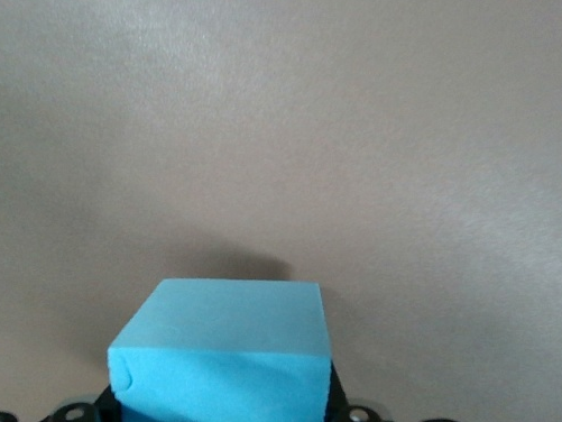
- I'd like to know which is nearer the camera: the surface at column 52, row 166 or the light blue block at column 222, row 381.
- The light blue block at column 222, row 381
- Compute the depth of the surface at column 512, row 393 in camera coordinates. Give it in cm. No need to be exact.
- Roughly 19 centimeters
- In this photo, does the surface at column 379, row 196 lie less than 8.2 centimeters from the point the shot was taken from?
- No
- Please report the distance between the lens and the surface at column 295, row 52. Give it in cm. No need to be exact.
- Roughly 18 centimeters
- How far back from the lens is the surface at column 180, row 258 in cm? No need to be exact.
- Roughly 19 centimeters
- At what distance from the camera does the surface at column 377, row 156 appear in cm? No need to be exact.
- Roughly 18 centimeters
- Estimate the camera's range to the surface at column 211, row 51. Give it in cm. No need to be exact.
- Roughly 18 centimeters
